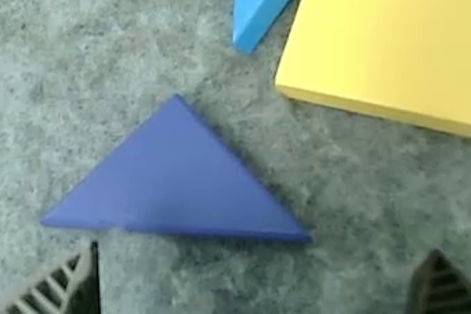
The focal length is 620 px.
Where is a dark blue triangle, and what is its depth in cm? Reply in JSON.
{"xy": [171, 180], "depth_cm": 14.8}
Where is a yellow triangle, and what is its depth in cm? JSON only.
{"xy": [395, 36], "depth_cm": 14.6}
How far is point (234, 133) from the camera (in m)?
0.159
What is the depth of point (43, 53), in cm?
18.3
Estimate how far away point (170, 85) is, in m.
0.167
